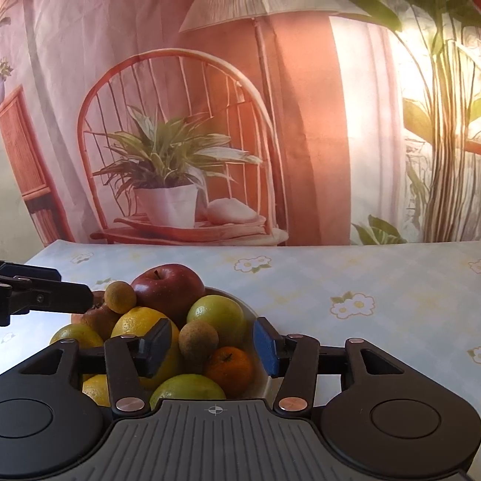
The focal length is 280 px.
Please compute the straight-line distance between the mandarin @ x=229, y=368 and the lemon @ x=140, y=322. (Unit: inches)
~2.7 in
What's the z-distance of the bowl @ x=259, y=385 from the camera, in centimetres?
~17.0 cm
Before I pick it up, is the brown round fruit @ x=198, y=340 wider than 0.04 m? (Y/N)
N
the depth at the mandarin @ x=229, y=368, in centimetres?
~17.5 cm
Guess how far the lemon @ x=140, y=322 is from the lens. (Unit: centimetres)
~18.3 cm
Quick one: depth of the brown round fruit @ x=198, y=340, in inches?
~7.0 in
